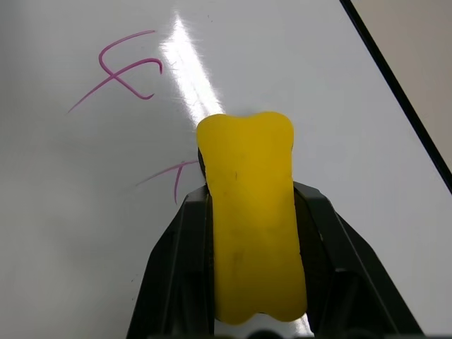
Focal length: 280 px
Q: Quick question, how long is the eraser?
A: 59 mm
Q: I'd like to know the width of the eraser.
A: 24 mm
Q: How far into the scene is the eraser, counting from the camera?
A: 80 mm
